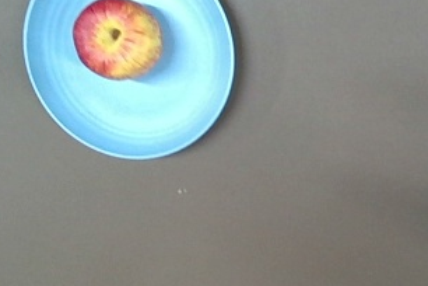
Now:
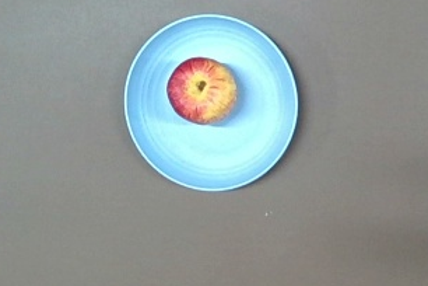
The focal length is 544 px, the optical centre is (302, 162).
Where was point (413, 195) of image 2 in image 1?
[349, 202]
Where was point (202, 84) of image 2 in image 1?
[115, 33]
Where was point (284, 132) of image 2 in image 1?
[214, 102]
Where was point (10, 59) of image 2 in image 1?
out of view
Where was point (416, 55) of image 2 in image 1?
[386, 43]
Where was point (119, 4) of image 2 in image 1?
out of view
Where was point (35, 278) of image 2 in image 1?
out of view
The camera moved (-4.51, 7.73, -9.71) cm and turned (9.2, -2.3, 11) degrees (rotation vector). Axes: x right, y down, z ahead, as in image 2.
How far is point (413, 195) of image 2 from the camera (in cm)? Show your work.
Match in image 1: (349, 202)
Lens distortion: small
Without the rotation = (349, 202) rotated by (-9.2, 2.3, -11) degrees = (388, 279)
Shift in y = 279 - 195 = 84 px
Pixels from centre = 279 - 162 = 117 px
Depth = (focal length × move down - pixels from centre × move ahead) / shift = (544 × 7.73 - 117 × (-9.71)) / 84 = (4205.12 - (-1136.07)) / 84 = 5341.19 / 84 = 63.6 cm
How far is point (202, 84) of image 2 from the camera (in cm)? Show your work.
Match in image 1: (115, 33)
Lens distortion: small
Without the rotation = (115, 33) rotated by (-9.2, 2.3, -11) degrees = (130, 158)
Shift in y = 158 - 84 = 74 px
Pixels from centre = 158 - 162 = -4 px
Depth = (focal length × move down - pixels from centre × move ahead) / shift = (544 × 7.73 - (-4) × (-9.71)) / 74 = (4205.12 - 38.84) / 74 = 4166.28 / 74 = 56.3 cm
